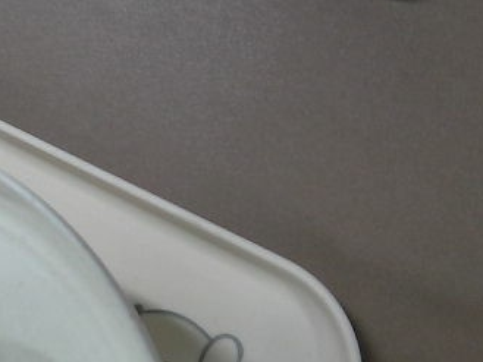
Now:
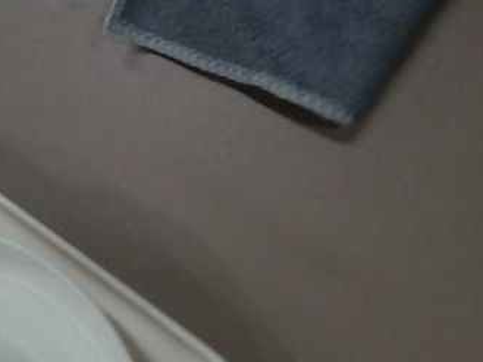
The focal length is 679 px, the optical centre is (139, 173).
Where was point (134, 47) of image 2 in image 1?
out of view
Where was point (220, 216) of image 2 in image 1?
[272, 110]
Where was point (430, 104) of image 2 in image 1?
out of view
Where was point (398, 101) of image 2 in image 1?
out of view
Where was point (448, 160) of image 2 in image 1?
out of view
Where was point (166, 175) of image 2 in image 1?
[200, 74]
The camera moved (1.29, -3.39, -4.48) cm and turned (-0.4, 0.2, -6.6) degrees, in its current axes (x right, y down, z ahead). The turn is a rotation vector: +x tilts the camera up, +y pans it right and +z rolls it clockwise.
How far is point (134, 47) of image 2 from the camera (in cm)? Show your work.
Same point in image 1: out of view, so can't triangulate
Depth ≈ 29.8 cm
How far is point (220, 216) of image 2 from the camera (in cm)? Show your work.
Same point in image 1: (272, 110)
Lens distortion: small
Corrected for the turn = (272, 110) rotated by (0.4, -0.2, 6.6) degrees = (276, 121)
Disparity in y = 121 − 216 = -95 px
Pixels from centre = 121 − 173 = -52 px
Depth = (focal length × move down − pixels from centre × move ahead) ÷ disparity = (679 × (-3.39) − (-52) × (-4.48)) ÷ (-95) = (-2301.81 − 232.96) ÷ (-95) = -2534.77 ÷ (-95) = 26.7 cm
